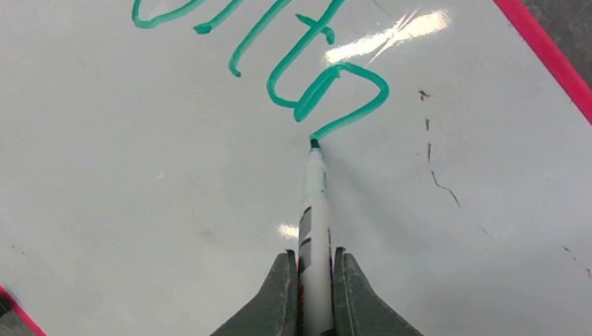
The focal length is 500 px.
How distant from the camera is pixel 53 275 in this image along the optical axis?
27.0 centimetres

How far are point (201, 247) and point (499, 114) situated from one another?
137 mm

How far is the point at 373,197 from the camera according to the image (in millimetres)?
186

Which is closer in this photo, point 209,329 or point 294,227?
point 294,227

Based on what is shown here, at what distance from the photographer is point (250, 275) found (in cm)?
22.0

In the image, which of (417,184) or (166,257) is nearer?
(417,184)

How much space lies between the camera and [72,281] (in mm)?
265

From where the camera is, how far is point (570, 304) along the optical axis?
0.170m

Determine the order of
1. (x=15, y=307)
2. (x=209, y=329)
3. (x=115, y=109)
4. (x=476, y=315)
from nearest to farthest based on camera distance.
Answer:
(x=476, y=315) → (x=115, y=109) → (x=209, y=329) → (x=15, y=307)

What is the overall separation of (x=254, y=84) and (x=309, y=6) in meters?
0.035

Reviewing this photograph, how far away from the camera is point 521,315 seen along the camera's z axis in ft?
0.583

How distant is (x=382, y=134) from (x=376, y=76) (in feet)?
0.066

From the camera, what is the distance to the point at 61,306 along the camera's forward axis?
276mm

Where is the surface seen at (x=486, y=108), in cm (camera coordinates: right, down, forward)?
(6.3, -1.9, 16.2)

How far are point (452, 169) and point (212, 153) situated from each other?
9.6cm

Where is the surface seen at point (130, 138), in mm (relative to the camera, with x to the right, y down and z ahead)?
(-71, -12, 221)

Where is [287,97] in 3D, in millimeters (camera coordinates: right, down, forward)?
(-3, -26, 187)

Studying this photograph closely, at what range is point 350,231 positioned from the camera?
19.4 cm

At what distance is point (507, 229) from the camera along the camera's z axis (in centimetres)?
17.1

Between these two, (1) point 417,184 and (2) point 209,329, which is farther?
(2) point 209,329

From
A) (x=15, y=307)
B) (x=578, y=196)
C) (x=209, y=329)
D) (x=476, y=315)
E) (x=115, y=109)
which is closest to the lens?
(x=578, y=196)

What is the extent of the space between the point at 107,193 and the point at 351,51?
135 mm

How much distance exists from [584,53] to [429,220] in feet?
1.005
